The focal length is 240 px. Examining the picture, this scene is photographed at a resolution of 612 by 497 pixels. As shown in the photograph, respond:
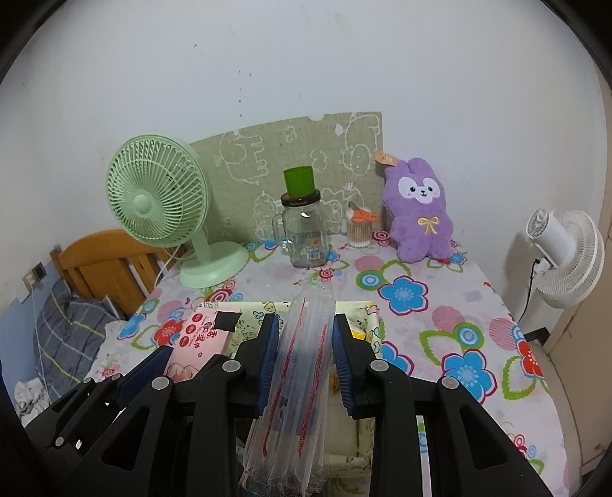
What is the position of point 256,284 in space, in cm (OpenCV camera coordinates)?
(-9.0, 4.3, 43.9)

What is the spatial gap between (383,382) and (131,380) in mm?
132

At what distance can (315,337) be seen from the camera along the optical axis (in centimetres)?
10.0

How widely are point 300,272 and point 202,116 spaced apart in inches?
16.69

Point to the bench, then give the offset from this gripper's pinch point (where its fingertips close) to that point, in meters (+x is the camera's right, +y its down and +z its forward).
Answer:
[478, 302], offset (0.278, 0.029, 0.169)

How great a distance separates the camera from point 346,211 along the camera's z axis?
19.18 inches

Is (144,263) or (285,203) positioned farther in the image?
(144,263)

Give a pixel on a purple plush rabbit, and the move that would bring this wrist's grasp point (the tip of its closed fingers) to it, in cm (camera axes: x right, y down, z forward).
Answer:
[419, 214], offset (21.3, -12.4, 26.5)

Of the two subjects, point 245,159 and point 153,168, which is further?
point 245,159

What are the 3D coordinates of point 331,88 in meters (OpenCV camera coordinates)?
(0.057, -0.361, 0.390)

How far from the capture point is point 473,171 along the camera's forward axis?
44.2 centimetres

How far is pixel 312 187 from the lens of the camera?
392 mm

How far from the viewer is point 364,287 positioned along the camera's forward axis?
0.39 m

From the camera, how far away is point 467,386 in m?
0.20

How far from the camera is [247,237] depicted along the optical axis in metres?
0.60

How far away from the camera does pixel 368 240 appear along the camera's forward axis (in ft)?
1.61

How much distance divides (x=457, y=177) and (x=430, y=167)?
101 millimetres

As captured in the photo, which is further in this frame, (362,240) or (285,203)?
(362,240)

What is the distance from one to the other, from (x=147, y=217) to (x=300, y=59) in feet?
1.41

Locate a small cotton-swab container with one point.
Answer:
[360,229]

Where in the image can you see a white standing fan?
[566,260]
